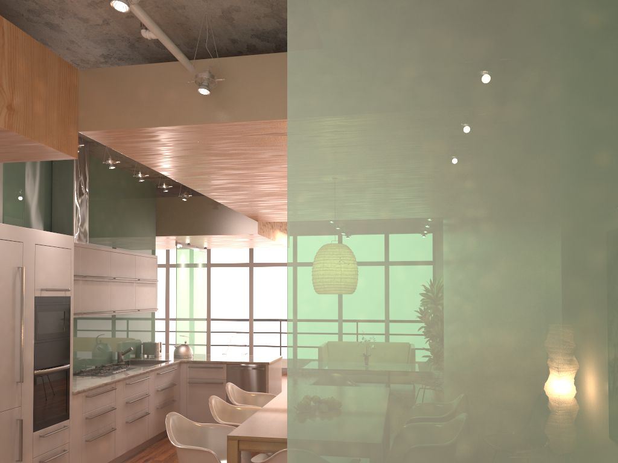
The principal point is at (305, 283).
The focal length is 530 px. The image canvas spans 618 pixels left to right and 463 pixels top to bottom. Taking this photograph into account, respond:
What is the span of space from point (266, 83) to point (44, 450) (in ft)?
11.1

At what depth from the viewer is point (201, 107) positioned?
10.6 feet

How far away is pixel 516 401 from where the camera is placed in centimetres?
188

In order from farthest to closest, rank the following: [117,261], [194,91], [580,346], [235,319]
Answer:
[235,319], [117,261], [194,91], [580,346]

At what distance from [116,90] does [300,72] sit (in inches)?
70.5

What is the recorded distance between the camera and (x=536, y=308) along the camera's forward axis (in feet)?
6.16

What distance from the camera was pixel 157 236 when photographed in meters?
7.86

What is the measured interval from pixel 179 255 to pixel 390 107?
23.6 ft

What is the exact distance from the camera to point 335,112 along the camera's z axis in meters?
2.02

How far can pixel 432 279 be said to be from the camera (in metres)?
1.95

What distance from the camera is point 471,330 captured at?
1917mm

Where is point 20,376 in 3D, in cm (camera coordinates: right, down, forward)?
(-215, 71, 403)

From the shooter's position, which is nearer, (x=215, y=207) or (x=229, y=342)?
(x=215, y=207)

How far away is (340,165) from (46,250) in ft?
10.7

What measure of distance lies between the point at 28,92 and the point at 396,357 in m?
2.49

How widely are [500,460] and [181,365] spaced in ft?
18.4

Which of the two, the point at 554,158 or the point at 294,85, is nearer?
the point at 554,158

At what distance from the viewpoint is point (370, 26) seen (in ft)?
6.58

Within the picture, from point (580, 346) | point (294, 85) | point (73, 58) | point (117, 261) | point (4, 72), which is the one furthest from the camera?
point (117, 261)

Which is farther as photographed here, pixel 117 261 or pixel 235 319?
pixel 235 319

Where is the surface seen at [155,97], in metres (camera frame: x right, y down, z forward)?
(-0.93, -1.15, 3.30)

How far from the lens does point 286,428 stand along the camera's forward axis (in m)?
3.74

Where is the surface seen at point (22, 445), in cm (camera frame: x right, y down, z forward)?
(-214, 123, 403)
